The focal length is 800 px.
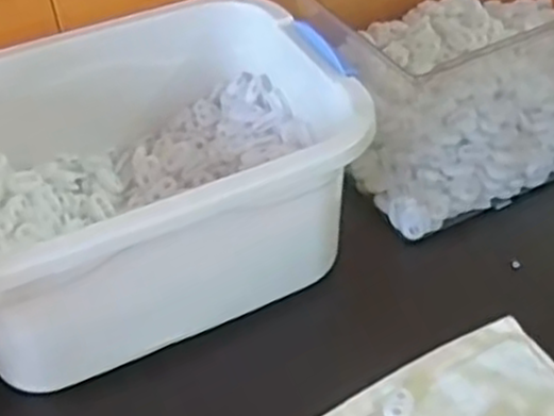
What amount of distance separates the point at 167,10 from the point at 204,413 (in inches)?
10.15

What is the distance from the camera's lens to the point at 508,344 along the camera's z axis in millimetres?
456

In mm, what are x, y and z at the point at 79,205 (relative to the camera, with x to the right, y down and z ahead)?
(-129, -2, 532)

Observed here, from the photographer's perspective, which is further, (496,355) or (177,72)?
(177,72)

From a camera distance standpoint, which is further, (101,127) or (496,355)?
(101,127)

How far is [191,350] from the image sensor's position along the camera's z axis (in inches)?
19.57

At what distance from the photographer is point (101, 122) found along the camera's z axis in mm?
552

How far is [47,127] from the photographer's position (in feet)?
1.752

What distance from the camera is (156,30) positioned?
530mm

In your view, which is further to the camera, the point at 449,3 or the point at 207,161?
the point at 449,3

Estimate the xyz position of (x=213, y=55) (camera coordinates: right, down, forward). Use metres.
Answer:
(-0.044, -0.105, 0.552)

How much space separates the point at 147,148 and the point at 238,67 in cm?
8.4

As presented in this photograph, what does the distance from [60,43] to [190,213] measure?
17.6 centimetres

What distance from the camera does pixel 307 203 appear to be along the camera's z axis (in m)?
0.445

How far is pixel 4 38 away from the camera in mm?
515

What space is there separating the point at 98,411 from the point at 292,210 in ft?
0.545

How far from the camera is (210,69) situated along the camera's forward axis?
557 millimetres

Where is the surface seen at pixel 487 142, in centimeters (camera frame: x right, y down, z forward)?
(14.9, -4.6, 55.9)

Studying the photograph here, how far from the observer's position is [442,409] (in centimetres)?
43.0

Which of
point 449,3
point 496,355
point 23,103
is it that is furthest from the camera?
point 449,3

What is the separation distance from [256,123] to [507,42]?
22.2 centimetres

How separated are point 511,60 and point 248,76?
204 mm

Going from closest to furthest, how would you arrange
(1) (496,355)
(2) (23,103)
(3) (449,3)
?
1. (1) (496,355)
2. (2) (23,103)
3. (3) (449,3)
